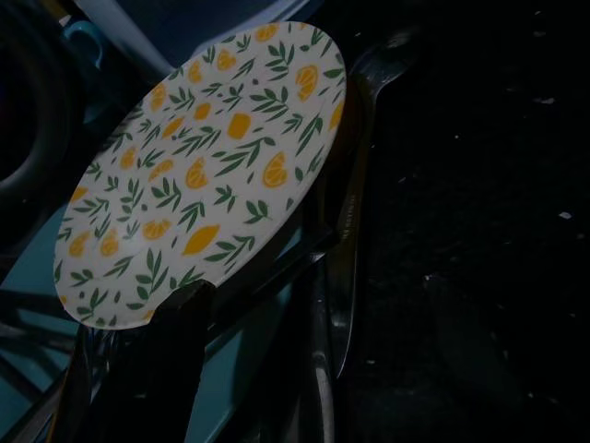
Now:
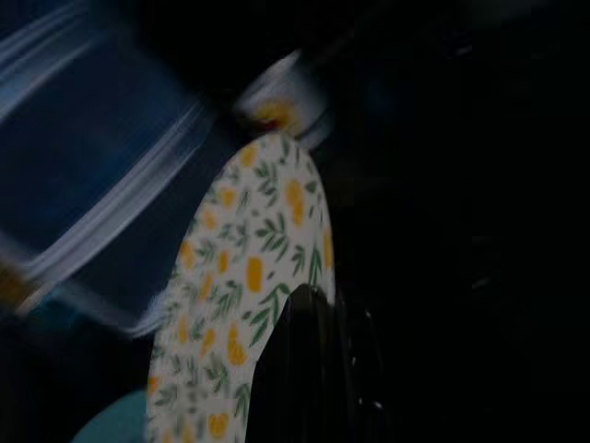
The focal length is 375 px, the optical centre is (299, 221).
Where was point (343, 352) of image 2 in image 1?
on the gripper
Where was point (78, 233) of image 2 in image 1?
out of view
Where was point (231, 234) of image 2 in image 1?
moved
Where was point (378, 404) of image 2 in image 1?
on the gripper
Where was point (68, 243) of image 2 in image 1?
out of view
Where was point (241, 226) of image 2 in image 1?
moved
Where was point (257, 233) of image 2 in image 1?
moved
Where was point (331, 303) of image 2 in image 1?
on the gripper
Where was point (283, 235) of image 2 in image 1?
moved
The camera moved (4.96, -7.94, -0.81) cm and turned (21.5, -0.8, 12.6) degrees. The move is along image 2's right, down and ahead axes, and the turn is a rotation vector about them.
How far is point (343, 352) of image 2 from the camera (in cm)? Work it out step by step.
Match in image 1: it moves with the camera, so can't triangulate
Estimated depth ≈ 7.9 cm
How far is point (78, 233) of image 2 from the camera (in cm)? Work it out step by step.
Match in image 1: out of view, so can't triangulate
Estimated depth ≈ 33.5 cm
